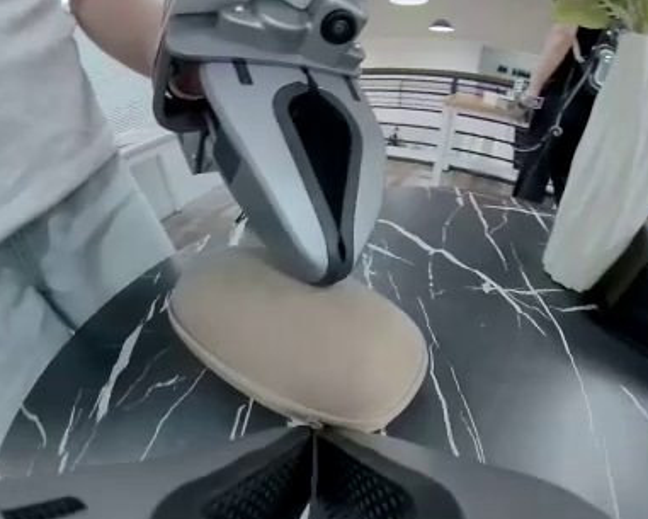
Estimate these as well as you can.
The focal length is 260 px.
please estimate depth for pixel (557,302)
17.2cm
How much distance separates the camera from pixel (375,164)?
12.9cm
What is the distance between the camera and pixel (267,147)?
9.9cm
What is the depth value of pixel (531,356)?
13.6cm
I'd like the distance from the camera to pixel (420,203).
32.0cm
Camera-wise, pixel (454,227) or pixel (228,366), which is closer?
Pixel (228,366)
